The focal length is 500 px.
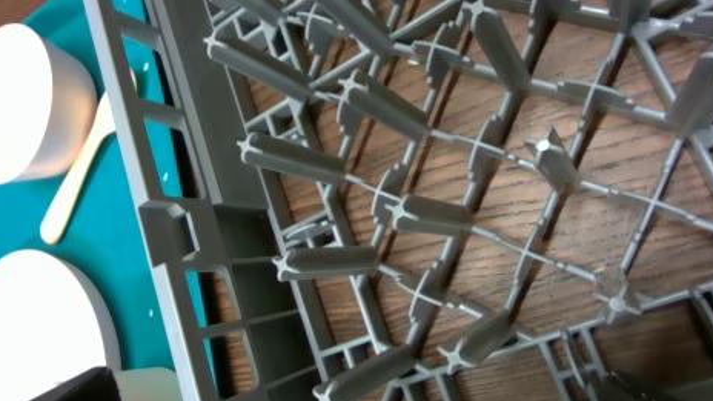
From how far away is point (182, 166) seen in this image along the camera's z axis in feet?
1.128

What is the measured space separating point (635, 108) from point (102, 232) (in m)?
0.361

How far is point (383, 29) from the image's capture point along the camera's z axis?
257mm

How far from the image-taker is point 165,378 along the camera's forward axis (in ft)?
1.053

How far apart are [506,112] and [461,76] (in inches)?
1.42

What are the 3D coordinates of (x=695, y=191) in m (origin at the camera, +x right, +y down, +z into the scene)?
(0.144, -0.004, 0.210)

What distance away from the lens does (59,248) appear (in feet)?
1.312

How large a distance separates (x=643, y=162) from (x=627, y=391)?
168 mm

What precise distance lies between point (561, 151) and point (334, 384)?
0.114 m

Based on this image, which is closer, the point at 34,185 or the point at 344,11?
the point at 344,11

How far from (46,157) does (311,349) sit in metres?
0.243

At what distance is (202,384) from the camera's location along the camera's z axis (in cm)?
20.2

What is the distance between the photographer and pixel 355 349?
266 millimetres

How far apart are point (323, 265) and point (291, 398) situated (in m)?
0.082

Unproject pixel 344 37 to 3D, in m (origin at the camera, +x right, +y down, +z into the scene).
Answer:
(-0.007, -0.093, 0.287)

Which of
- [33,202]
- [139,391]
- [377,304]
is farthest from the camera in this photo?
[33,202]

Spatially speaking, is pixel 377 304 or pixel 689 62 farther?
pixel 377 304

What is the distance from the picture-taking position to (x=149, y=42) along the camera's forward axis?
0.276 meters

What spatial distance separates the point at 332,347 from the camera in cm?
26.6

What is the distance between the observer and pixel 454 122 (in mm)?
264

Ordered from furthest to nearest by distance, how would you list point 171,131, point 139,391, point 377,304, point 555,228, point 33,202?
point 33,202
point 171,131
point 139,391
point 377,304
point 555,228

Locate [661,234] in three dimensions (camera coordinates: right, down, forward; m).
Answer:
(0.132, 0.015, 0.214)

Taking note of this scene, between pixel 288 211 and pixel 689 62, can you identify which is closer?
pixel 689 62
